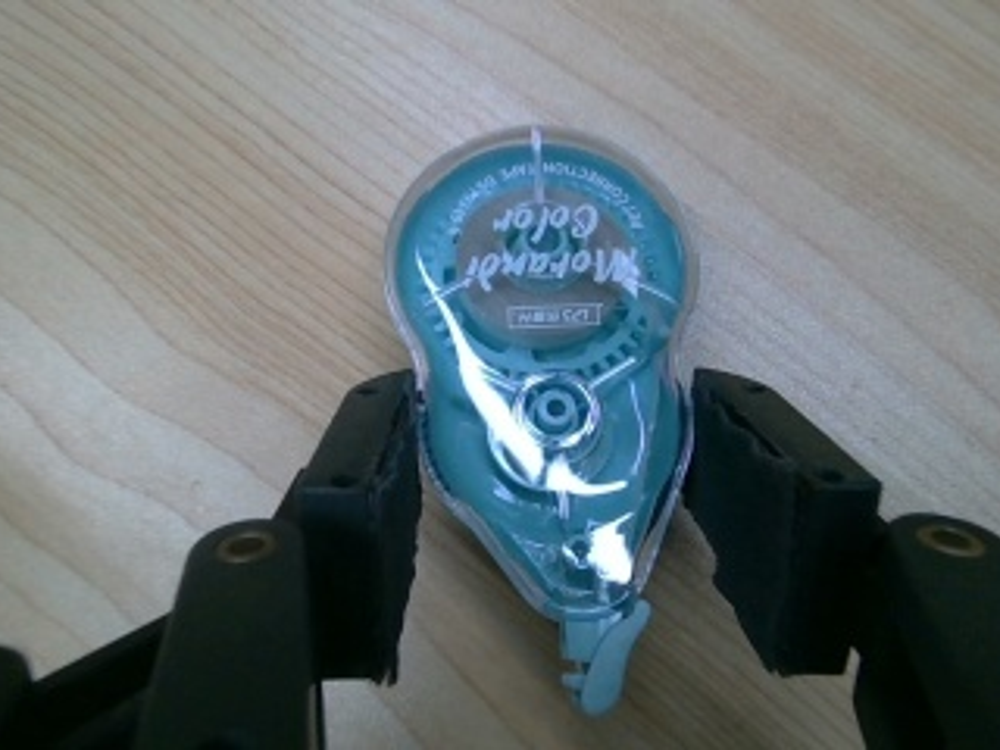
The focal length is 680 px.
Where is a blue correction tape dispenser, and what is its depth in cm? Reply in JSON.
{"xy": [539, 273], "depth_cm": 8.8}
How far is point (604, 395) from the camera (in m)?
0.085
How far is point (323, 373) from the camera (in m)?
0.126
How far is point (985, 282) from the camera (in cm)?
12.4
